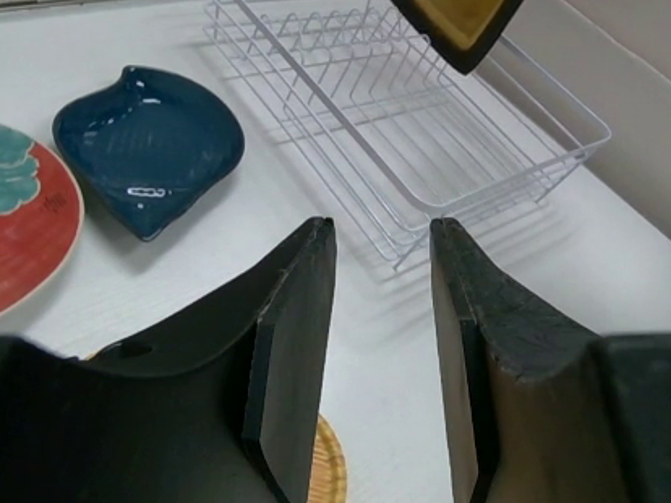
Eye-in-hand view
How deep is the tan plate at (326, 498) relative to the fingertips, in the gripper's pointing direction?
The tan plate at (326, 498) is 0.5 cm ahead.
How far should you strafe to line up with the tan plate at (326, 498)?
Just about 4.5 cm left.
